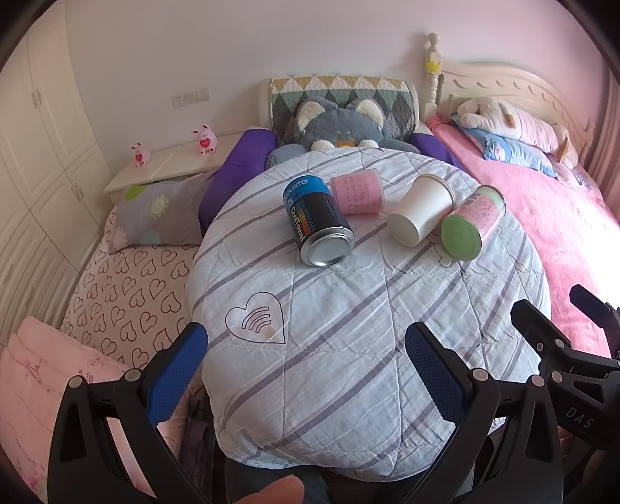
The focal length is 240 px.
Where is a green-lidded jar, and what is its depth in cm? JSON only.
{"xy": [468, 228], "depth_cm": 24.3}
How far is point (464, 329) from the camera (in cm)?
21.6
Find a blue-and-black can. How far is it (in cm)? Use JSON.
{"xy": [324, 235], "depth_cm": 25.0}
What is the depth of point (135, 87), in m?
0.928
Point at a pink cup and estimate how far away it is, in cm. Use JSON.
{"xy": [358, 193], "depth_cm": 31.1}
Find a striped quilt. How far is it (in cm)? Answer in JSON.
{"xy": [309, 375], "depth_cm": 20.6}
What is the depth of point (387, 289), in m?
0.262
